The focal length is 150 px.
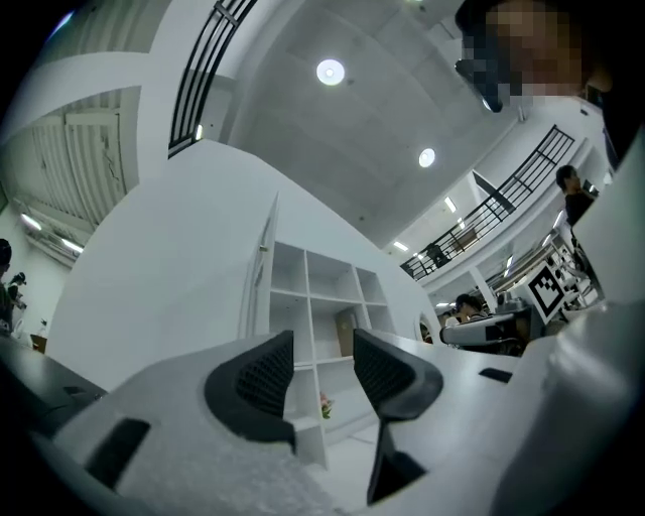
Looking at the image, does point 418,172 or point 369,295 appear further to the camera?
point 418,172

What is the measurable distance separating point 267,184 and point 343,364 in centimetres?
190.7

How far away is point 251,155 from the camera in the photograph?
1.885 metres

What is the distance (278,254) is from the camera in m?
0.943

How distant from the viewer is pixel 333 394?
0.728m

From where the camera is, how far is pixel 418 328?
1.592m

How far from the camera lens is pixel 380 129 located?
3.367 m

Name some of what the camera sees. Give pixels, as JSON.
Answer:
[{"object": "door", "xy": [264, 272]}]

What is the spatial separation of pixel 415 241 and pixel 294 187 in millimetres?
6024

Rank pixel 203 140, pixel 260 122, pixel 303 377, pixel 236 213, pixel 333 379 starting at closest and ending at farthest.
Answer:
pixel 303 377
pixel 333 379
pixel 236 213
pixel 203 140
pixel 260 122

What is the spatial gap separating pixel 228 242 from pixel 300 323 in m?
0.717

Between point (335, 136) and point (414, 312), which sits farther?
point (335, 136)

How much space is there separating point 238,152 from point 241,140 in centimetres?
262.7

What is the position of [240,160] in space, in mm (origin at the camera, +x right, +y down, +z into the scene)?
(-1072, -1250, 1640)

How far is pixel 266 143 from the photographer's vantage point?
3673 mm

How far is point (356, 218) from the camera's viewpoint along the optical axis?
18.932 ft

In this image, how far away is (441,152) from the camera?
3458mm

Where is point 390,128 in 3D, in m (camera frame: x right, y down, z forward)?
(1.887, -3.597, 3.296)
